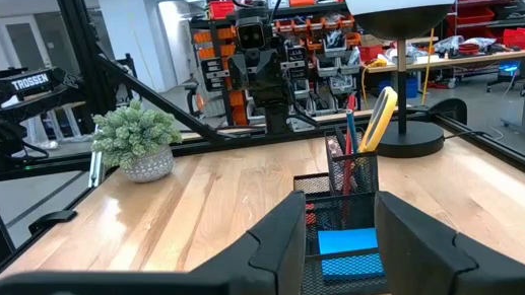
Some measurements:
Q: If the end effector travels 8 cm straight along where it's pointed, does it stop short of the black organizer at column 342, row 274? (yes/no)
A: Yes
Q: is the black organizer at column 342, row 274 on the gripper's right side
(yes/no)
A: Yes
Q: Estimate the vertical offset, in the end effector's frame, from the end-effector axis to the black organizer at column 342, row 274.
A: 17.5 cm down
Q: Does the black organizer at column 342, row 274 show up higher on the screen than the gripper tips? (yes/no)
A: No
